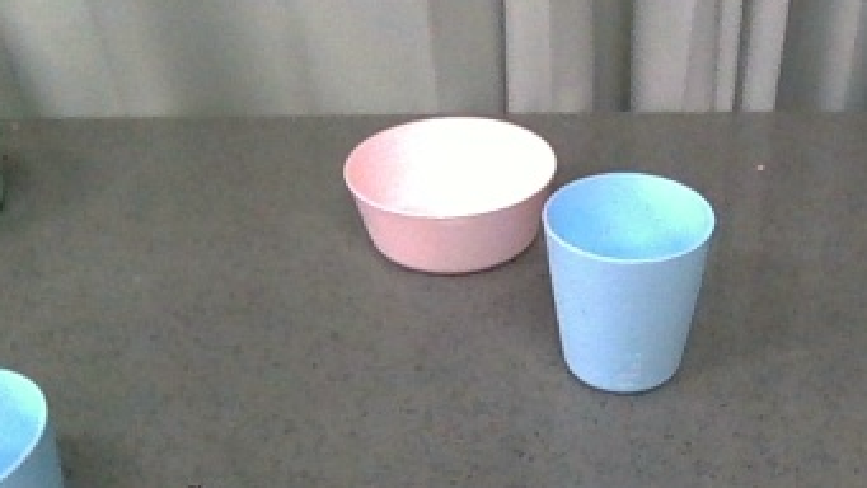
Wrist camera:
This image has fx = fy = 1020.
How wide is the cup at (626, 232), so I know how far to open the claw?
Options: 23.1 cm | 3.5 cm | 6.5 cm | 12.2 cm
6.5 cm
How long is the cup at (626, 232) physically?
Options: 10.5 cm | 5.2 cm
10.5 cm
